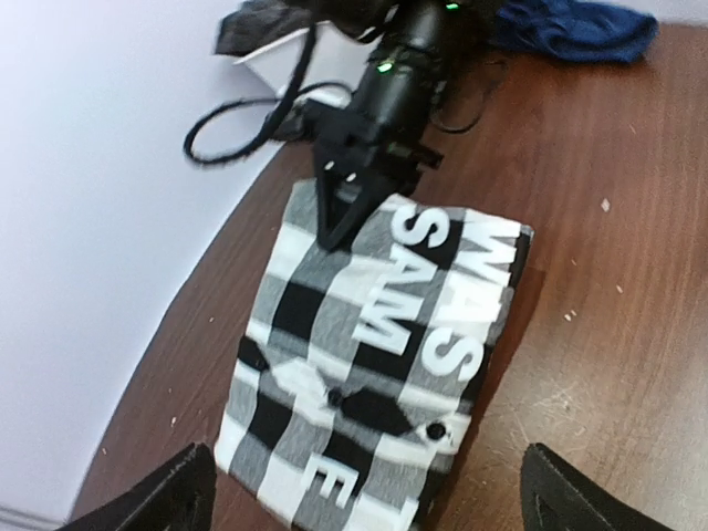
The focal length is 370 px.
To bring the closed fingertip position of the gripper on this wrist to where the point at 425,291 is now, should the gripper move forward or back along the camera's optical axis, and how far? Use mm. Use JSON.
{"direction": "forward", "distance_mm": 133}

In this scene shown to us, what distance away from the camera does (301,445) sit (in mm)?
233

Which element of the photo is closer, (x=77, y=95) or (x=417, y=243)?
(x=417, y=243)

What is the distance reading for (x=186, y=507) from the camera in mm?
77

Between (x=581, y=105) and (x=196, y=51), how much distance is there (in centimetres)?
55.9

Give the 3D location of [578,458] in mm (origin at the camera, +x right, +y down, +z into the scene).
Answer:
(132, 111, 184)

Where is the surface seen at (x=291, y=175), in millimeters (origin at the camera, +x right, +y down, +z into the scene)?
(-108, -153, 540)

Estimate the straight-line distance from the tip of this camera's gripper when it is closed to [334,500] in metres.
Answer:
0.149

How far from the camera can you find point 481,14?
0.645 ft

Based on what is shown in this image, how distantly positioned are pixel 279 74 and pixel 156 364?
17.66 inches

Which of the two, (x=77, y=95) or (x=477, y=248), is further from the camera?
(x=77, y=95)

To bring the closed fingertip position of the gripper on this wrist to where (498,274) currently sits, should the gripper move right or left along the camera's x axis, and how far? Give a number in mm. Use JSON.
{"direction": "right", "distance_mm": 79}

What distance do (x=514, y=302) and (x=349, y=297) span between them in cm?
12.4

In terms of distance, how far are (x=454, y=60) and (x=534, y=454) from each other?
23.5cm

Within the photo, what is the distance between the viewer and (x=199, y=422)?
36.9cm

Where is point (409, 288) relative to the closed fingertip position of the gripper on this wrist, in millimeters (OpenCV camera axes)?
(28, -46, 137)

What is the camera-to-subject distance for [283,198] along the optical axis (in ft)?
1.678

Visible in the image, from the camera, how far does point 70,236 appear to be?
1.391 ft

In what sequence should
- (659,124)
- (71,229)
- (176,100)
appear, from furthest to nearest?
(176,100) > (71,229) > (659,124)

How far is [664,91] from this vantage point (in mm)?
269

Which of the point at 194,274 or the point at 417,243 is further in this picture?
the point at 194,274

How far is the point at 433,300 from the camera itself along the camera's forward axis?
22.3 cm

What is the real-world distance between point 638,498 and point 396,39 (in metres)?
0.320

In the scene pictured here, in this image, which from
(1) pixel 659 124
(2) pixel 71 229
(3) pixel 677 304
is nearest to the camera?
(3) pixel 677 304

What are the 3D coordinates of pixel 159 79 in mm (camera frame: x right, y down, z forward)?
(-314, -305, 460)

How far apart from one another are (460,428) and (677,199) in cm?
24.7

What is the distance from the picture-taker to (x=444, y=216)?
0.754 ft
